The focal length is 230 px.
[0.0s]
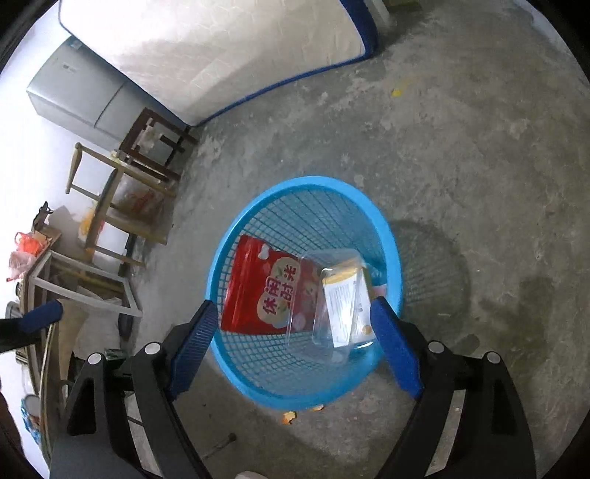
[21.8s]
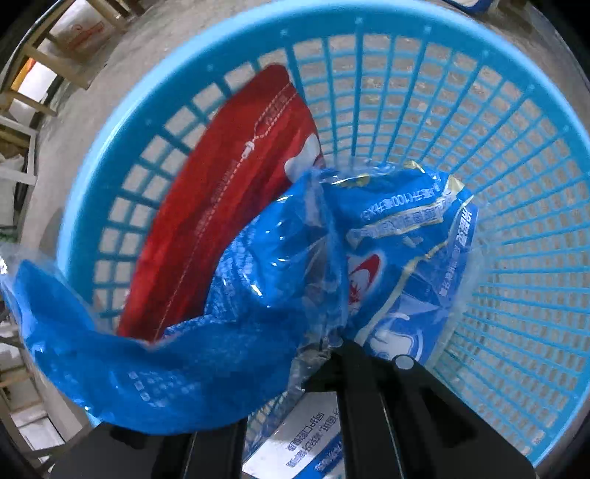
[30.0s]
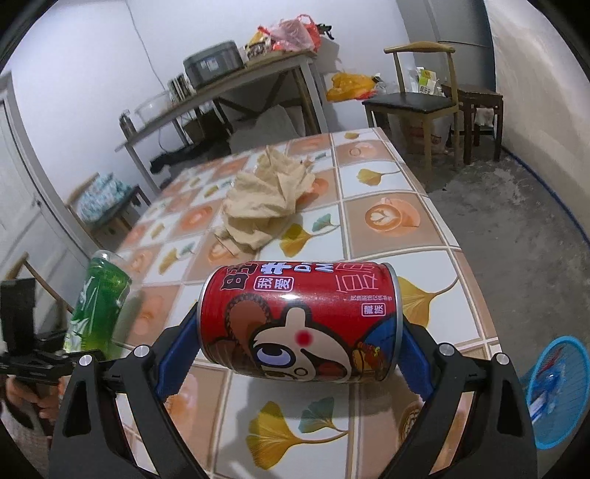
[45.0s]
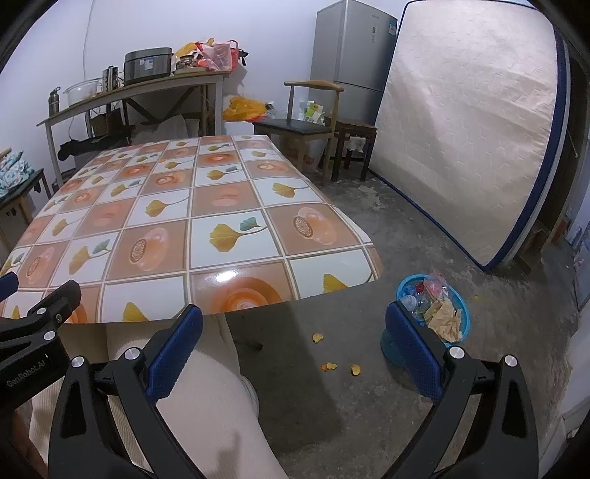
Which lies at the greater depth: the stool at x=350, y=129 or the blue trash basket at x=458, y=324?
the stool

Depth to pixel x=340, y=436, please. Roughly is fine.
42 centimeters

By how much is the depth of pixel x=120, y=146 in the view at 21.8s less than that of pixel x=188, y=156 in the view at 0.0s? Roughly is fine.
126 centimeters

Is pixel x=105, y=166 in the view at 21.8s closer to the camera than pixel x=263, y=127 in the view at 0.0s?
yes

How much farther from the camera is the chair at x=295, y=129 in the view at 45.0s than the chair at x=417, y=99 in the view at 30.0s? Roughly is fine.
34 centimeters

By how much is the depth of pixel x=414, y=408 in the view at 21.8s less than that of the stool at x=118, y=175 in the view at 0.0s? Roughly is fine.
83 centimeters

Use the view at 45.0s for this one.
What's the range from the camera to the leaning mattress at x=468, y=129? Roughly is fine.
94 centimeters

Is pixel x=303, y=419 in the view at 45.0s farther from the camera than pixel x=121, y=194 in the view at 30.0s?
no

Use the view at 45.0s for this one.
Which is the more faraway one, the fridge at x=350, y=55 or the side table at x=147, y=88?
the fridge

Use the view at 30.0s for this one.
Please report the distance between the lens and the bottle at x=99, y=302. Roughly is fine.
19 centimeters

